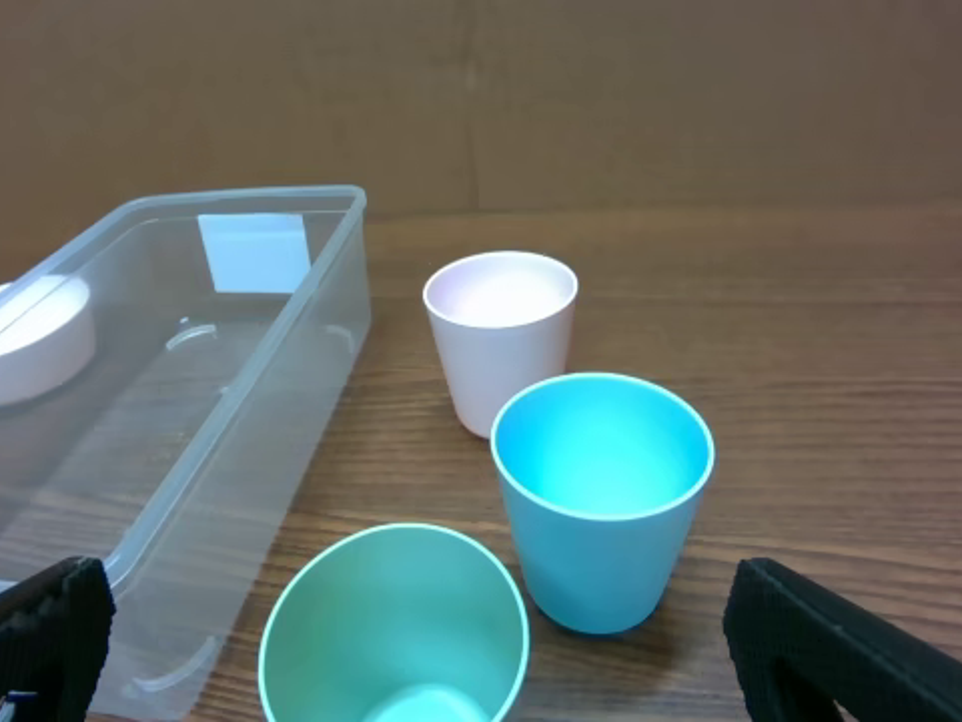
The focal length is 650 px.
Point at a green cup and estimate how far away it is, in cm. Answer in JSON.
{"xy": [395, 644], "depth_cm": 23.1}
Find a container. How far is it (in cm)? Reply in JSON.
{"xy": [131, 470], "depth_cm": 37.9}
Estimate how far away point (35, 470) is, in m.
0.381
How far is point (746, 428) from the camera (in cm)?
34.2
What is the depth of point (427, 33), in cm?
54.0
